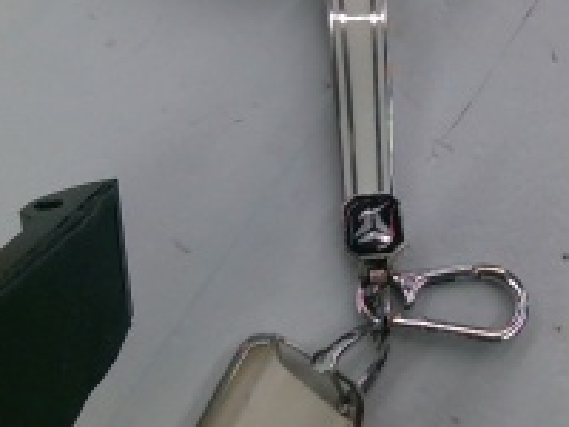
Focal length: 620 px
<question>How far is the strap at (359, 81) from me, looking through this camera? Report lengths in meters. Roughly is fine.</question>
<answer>It's 0.18 meters away.</answer>
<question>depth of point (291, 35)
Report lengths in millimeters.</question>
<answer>About 194 millimeters.</answer>
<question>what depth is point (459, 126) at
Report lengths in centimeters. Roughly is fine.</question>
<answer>I'd say 18 centimeters.</answer>
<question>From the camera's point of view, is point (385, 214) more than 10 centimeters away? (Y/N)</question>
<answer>Y</answer>
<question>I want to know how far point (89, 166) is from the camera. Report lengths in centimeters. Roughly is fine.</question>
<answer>Its depth is about 19 centimeters.</answer>
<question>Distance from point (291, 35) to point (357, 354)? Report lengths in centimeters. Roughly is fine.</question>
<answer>Just about 10 centimeters.</answer>
